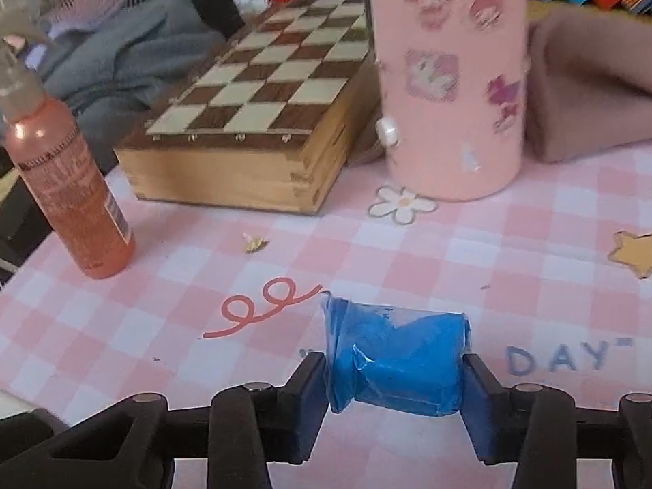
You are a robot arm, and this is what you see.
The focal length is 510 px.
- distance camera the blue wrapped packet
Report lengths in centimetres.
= 13.2
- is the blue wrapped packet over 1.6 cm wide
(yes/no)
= Yes
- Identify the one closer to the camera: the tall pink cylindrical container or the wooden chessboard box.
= tall pink cylindrical container
